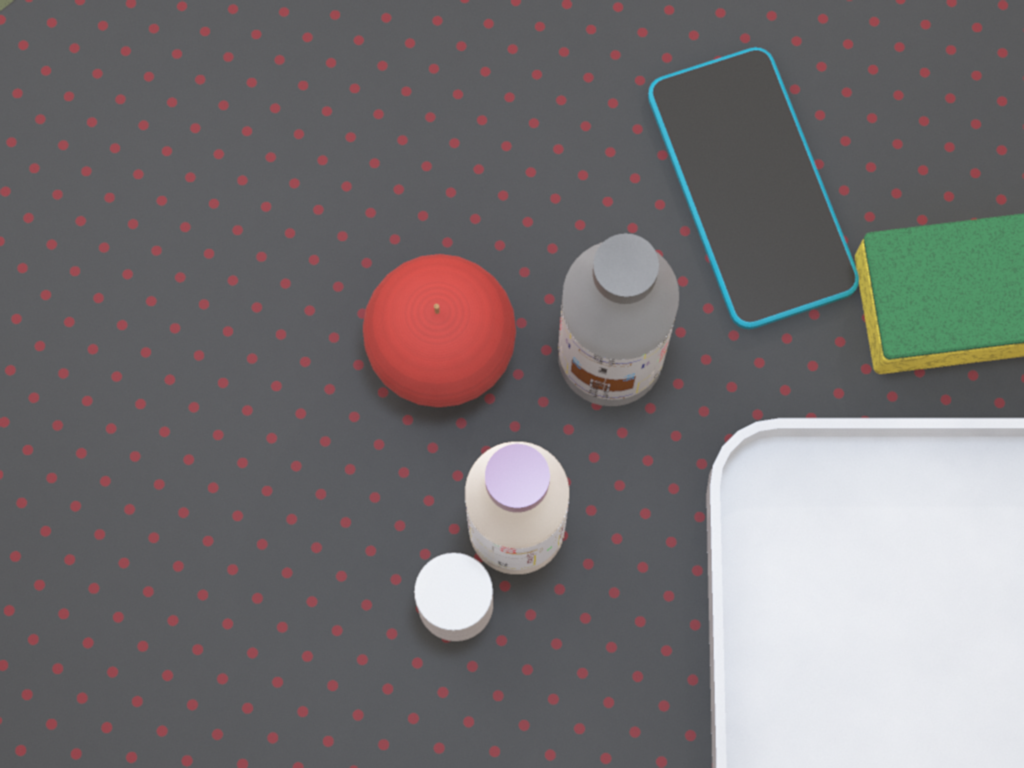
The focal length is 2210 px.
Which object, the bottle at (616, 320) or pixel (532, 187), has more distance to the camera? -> pixel (532, 187)
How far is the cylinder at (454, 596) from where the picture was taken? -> 109.6 cm
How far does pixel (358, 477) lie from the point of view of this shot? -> 115.4 cm
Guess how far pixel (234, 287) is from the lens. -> 117.9 cm
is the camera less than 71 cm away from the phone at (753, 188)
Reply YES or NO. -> NO
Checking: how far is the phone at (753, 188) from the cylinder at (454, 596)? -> 27.7 cm
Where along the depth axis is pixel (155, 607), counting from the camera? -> 113.8 cm
